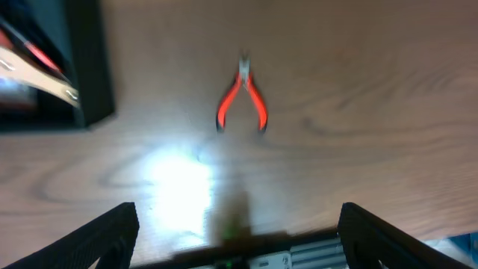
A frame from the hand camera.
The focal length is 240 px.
Say whether the pale wooden handle is less than 50 centimeters from the pincer tips. Yes or no?
Answer: Yes.
